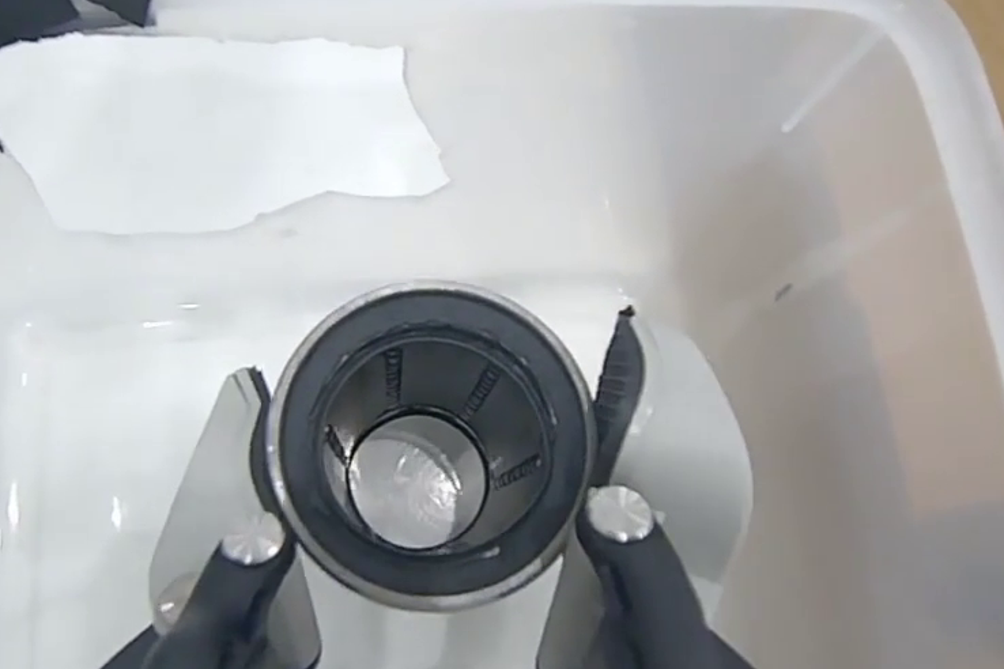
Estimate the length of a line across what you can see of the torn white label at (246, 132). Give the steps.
True size ≈ 7.0 cm
Edges: (0, 137), (426, 129)
Apparent size = √((426 - 0)² + (137 - 129)²) = 426 px
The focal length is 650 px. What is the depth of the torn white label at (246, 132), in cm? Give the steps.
Depth = focal length · true size / apparent size = 650 · 7.0 / 426 = 10.7 cm
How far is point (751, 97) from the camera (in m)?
0.111
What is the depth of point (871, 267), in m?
0.104
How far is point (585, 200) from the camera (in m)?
0.144
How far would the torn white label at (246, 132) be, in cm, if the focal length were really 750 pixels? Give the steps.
Depth = focal length · true size / apparent size = 750 · 7.0 / 426 = 12.3 cm
